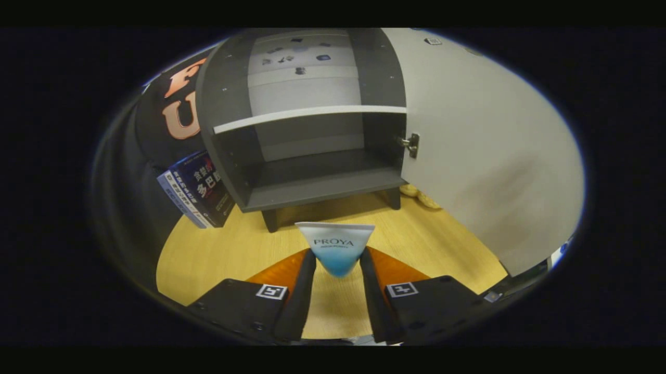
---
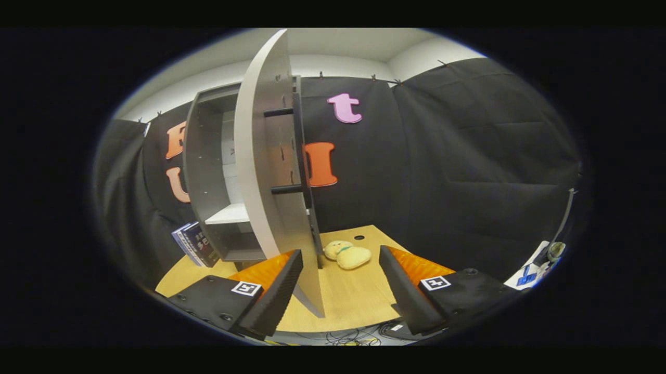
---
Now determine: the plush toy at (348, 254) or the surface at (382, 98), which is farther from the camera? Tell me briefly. the surface at (382, 98)
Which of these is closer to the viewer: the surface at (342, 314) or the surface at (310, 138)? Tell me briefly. The closer one is the surface at (342, 314).
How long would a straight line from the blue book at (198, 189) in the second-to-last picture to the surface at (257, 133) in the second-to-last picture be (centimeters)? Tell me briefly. It's about 27.7 cm.
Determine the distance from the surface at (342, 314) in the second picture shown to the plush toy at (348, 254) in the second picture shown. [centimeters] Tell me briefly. Approximately 29.1 cm.
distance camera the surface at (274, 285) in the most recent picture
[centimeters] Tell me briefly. 8.7 cm.
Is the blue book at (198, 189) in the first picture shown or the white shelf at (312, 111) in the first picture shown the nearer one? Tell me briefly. The white shelf is the nearer one.
